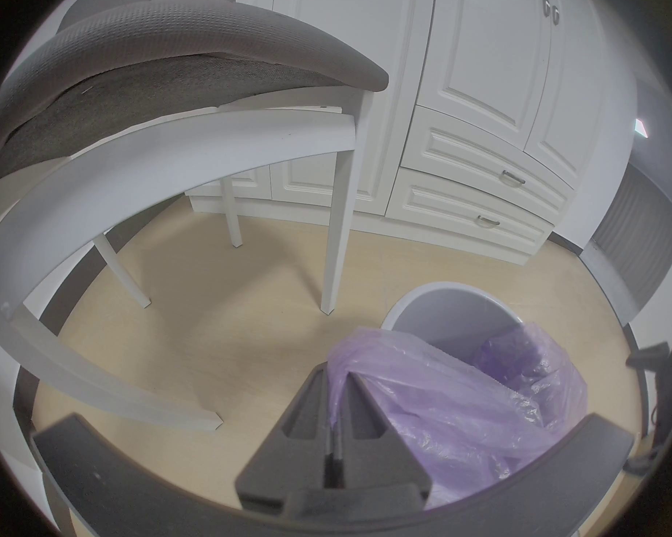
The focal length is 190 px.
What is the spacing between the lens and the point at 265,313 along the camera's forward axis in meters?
0.414

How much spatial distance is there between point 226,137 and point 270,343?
0.373m

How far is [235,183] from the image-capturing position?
58.8 centimetres

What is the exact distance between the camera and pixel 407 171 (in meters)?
0.519

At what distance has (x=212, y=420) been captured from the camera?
0.777ft

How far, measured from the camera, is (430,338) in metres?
0.271

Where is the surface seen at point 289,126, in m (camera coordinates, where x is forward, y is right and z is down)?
(0.115, -0.033, -0.104)

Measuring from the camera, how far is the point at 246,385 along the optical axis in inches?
11.75

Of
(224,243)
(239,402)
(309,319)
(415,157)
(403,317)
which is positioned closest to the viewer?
(403,317)

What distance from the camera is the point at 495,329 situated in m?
0.205

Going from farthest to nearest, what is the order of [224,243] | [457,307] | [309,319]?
[224,243] > [309,319] > [457,307]

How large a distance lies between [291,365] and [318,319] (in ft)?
0.400

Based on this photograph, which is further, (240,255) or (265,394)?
(240,255)

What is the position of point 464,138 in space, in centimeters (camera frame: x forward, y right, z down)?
(41.2, 37.2, -37.6)

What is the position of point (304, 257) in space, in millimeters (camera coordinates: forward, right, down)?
(566, -96, -34)

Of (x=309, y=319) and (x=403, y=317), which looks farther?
(x=309, y=319)

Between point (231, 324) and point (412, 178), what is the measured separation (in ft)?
2.105

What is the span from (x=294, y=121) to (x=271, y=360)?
1.253 feet

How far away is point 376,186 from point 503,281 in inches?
24.96

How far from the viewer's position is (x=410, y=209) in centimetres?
60.7

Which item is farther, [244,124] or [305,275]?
[305,275]

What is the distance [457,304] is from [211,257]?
2.059 feet

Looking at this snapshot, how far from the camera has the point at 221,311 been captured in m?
0.399
